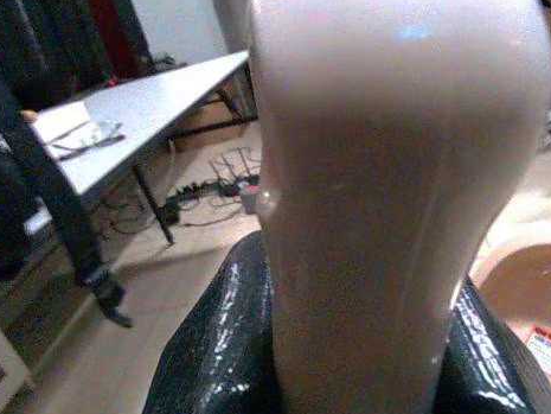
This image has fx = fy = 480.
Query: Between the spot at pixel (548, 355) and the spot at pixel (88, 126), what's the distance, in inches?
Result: Roughly 36.8 inches.
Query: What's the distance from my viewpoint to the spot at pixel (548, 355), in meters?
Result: The camera is 0.561 meters from the spot at pixel (548, 355).
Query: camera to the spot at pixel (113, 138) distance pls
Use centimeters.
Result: I'd estimate 86.5 centimeters.
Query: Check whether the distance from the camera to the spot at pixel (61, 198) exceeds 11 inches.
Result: yes
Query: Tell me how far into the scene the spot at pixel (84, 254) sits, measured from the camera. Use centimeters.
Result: The spot at pixel (84, 254) sits about 53.2 centimeters away.
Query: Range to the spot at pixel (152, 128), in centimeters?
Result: Roughly 87.4 centimeters from the viewpoint.
